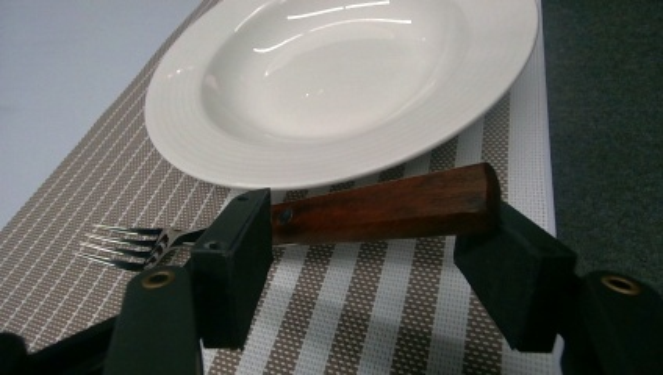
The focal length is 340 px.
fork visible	Yes
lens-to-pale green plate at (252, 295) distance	Not in this picture
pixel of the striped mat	(376, 311)
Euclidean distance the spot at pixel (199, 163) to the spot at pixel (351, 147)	6.9 cm
